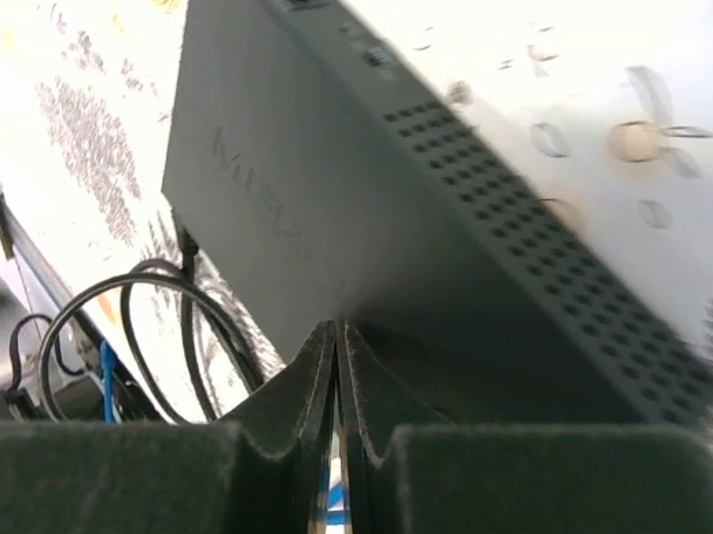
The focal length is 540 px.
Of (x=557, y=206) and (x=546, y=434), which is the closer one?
(x=546, y=434)

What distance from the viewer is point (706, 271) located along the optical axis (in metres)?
0.10

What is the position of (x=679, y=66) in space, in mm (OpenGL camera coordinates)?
(56, 35, -94)

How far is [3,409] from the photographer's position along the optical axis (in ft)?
1.39

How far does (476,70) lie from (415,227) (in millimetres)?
38

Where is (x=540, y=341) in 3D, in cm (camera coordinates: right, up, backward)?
(3.6, -1.5, -10.7)

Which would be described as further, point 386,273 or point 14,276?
point 14,276

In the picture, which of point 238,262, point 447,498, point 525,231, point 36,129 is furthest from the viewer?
point 36,129

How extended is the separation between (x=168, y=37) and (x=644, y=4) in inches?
6.95

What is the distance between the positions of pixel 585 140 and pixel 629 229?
2.0cm

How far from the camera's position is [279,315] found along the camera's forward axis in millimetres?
173

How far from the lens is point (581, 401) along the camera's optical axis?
0.343ft

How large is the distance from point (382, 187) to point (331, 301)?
41 mm

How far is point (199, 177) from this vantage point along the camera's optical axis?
0.591ft

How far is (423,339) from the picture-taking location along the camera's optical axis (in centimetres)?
12.9

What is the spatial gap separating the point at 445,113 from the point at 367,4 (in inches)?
1.43

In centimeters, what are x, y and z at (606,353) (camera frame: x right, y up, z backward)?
(4.7, -1.6, -10.2)

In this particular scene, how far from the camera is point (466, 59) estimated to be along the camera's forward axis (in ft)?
0.40

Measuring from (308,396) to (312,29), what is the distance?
87mm

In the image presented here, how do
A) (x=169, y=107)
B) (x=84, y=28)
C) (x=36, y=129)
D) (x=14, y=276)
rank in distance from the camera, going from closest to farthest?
(x=169, y=107) < (x=84, y=28) < (x=36, y=129) < (x=14, y=276)

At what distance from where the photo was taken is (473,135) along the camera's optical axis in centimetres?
12.6

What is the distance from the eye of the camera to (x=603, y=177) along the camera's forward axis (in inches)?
4.33

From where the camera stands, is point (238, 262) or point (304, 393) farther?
point (238, 262)
